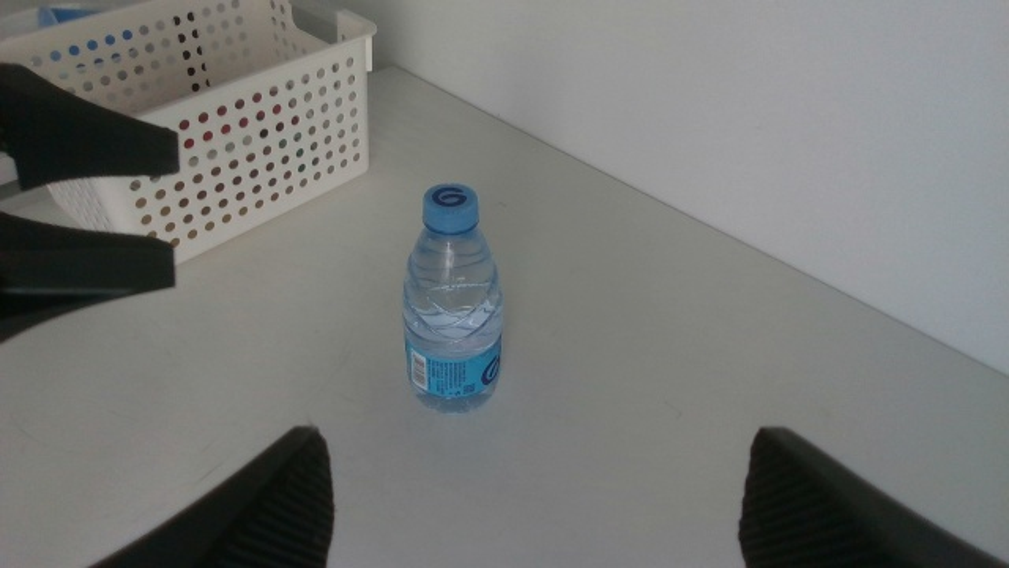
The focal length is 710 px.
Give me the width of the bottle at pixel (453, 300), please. Maybe 6.0 centimetres.
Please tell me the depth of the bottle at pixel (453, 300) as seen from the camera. Depth: 41.8 centimetres.
